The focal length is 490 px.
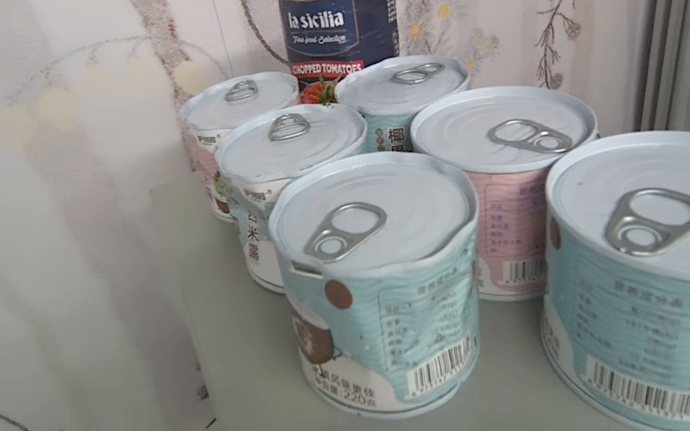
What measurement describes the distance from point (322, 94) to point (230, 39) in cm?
19.4

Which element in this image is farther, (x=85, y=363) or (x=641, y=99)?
(x=641, y=99)

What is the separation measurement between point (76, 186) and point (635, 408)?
0.45 metres

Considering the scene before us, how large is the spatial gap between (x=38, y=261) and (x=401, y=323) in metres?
0.42

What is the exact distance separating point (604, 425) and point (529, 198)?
0.07m

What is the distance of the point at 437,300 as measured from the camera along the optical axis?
0.16 metres

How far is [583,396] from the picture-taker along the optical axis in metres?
0.17

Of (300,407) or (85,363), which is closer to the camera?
(300,407)

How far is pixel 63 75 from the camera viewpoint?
0.40 metres

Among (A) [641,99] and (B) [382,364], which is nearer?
(B) [382,364]

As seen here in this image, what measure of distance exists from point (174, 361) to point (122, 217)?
17.9 cm

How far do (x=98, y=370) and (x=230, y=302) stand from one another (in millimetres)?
365

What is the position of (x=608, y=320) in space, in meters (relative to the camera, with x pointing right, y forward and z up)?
(0.077, 0.151, -0.028)

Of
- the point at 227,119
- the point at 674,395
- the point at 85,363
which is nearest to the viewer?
the point at 674,395

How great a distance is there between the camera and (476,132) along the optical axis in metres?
0.21

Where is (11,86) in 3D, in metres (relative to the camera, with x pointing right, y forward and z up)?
(-0.276, 0.387, 0.100)

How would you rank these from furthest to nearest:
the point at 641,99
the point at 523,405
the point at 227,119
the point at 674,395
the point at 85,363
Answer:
the point at 641,99
the point at 85,363
the point at 227,119
the point at 523,405
the point at 674,395

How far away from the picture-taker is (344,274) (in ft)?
0.49

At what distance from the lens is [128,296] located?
50.7cm

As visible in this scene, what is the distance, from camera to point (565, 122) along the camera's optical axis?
208 millimetres

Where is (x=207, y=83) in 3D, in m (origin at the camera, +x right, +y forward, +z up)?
(-0.134, 0.464, 0.120)

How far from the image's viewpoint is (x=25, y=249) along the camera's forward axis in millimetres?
440

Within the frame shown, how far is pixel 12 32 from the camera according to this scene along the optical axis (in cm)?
37.3
